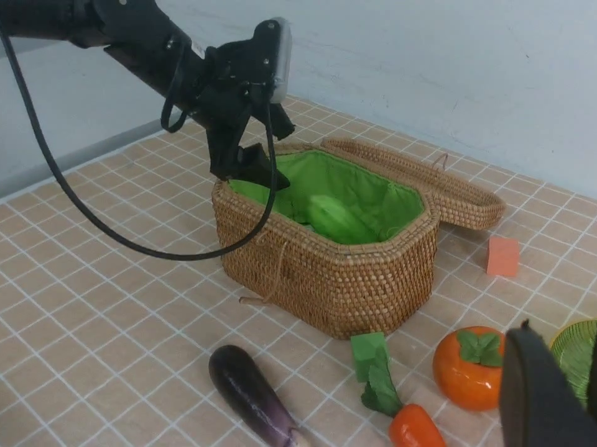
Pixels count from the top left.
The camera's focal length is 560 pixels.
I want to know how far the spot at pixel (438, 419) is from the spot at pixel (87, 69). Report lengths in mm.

approx. 920 millimetres

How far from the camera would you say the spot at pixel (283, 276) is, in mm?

approx. 639 millimetres

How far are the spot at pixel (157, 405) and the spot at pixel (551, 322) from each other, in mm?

approx. 445 millimetres

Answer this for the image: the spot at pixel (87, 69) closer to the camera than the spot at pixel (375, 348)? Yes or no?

no

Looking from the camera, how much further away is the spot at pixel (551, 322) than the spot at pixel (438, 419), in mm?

approx. 97 millimetres

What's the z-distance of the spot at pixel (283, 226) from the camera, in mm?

approx. 605 millimetres

